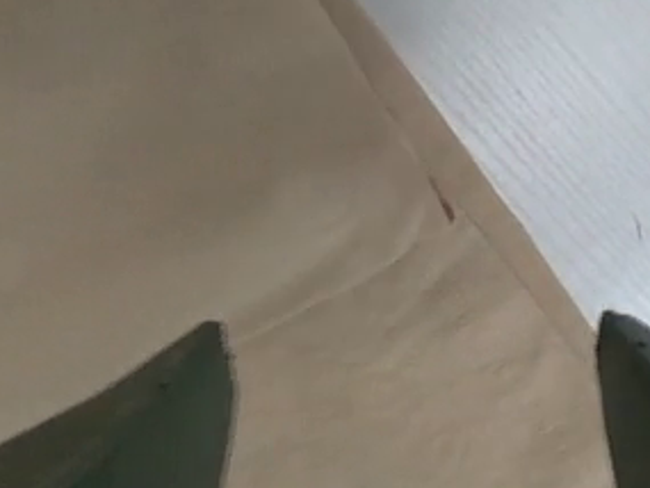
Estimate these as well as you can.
(1) Give me the range from the camera to the surface at column 356, row 477. Answer in cm.
Solution: 27.2 cm or so.
(2) What's the range from the camera to the surface at column 281, row 215 (cm)?
Solution: 23.1 cm.
(3) Camera-to-surface at column 400, row 295 range (cm)?
Solution: Roughly 24.4 cm.
(4) Is the surface at column 318, row 441 less than 40 cm out from the lens? Yes or no?
Solution: yes
(5) Estimate how far from the lens the surface at column 594, row 144 is. Answer in cm.
Solution: The camera is 23.1 cm from the surface at column 594, row 144.
